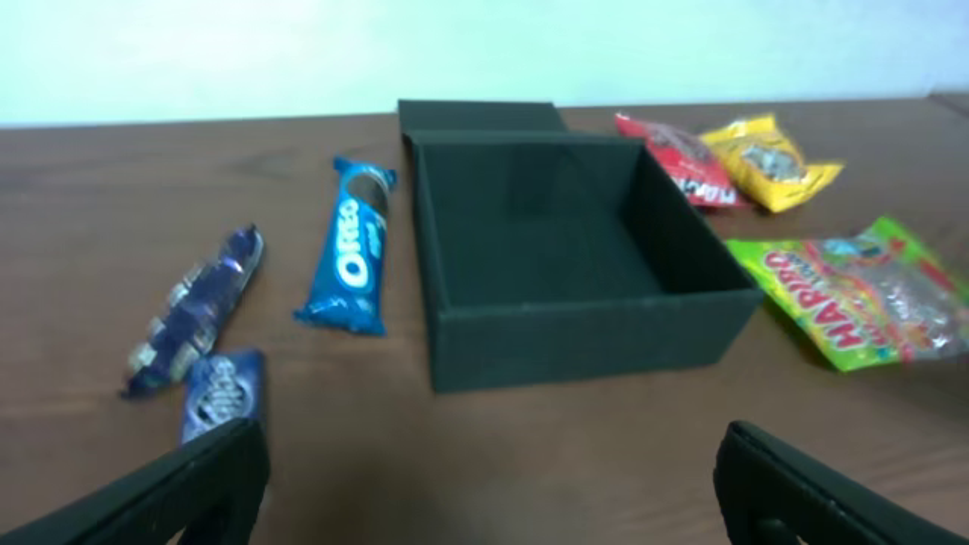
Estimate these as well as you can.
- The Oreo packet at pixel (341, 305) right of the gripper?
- nope
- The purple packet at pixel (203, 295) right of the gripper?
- nope
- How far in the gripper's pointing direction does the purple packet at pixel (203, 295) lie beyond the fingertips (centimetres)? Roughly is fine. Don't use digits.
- twenty-one centimetres
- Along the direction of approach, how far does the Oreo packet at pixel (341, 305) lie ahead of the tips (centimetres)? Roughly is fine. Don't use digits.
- twenty centimetres
